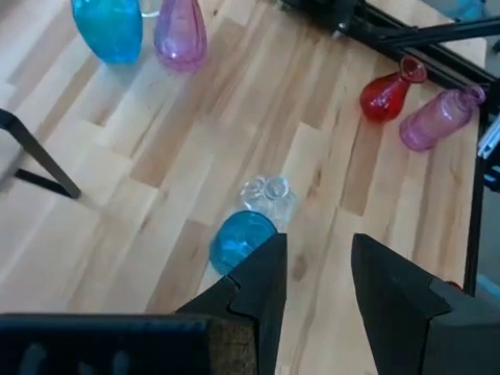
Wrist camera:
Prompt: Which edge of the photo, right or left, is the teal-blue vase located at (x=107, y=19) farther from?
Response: right

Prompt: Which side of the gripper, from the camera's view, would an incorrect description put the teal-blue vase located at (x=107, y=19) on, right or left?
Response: right

